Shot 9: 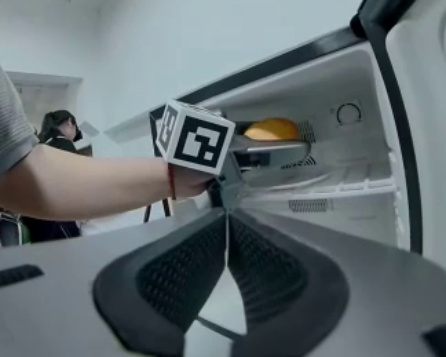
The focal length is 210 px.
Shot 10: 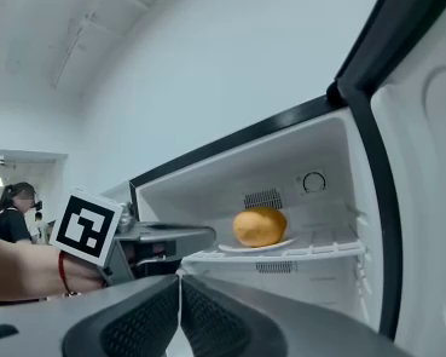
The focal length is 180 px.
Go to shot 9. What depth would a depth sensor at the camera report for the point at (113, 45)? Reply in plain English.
Approximately 1.66 meters.
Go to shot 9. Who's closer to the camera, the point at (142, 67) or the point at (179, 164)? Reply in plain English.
The point at (179, 164), I think.
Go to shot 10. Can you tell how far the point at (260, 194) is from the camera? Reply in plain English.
Estimated at 0.44 meters.
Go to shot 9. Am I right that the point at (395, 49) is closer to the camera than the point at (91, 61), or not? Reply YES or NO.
YES
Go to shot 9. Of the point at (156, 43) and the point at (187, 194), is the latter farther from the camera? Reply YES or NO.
NO
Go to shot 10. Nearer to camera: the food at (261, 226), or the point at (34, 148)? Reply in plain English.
That's the food at (261, 226).
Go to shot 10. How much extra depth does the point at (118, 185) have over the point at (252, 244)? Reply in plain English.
The point at (118, 185) is 1.20 meters farther back.
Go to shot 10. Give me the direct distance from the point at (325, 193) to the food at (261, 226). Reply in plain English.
About 0.18 meters, straight-line.
